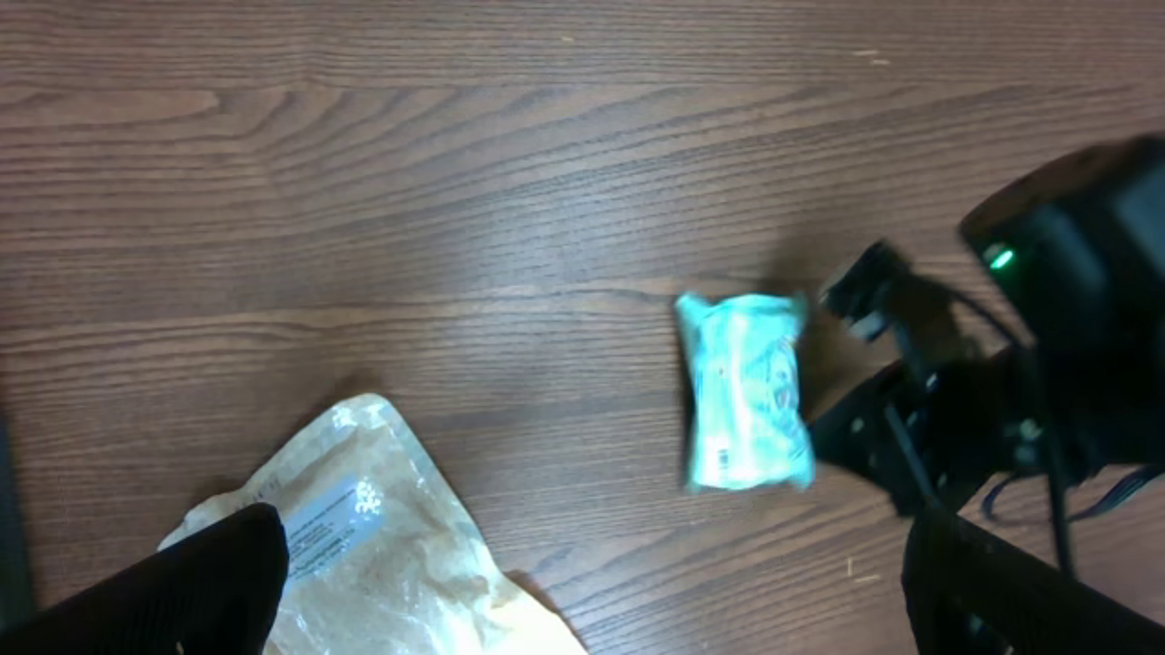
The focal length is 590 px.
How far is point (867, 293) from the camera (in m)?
0.31
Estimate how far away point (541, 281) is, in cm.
36.3
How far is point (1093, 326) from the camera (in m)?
0.22
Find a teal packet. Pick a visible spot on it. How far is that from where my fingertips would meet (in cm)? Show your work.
Where the fingertips would meet: pixel (580, 537), depth: about 9.5 cm
Teal packet: pixel (750, 448), depth: about 36.1 cm
Ahead = object depth - fingertip depth = 36.1 - 9.5 = 26.6 cm
Right of the fingertips: about 10.1 cm
Down from the fingertips: about 4.0 cm
Distance = sqrt(ahead^2 + right^2 + down^2) = sqrt(26.6^2 + 10.1^2 + 4.0^2) = 28.7 cm
